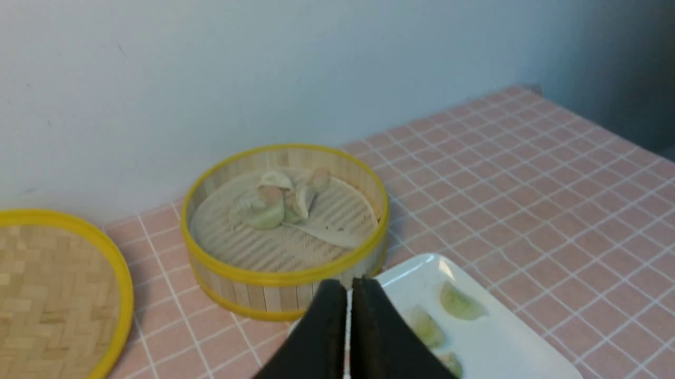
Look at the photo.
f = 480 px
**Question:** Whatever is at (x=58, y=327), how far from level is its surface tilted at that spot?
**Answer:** Approximately 13 deg

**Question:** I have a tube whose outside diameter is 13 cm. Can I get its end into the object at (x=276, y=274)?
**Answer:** Yes

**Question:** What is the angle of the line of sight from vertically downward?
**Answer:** Approximately 51 deg

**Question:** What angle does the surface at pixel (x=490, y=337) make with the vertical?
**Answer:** Approximately 89 deg

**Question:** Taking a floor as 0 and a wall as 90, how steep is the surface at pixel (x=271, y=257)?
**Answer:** Approximately 2 deg

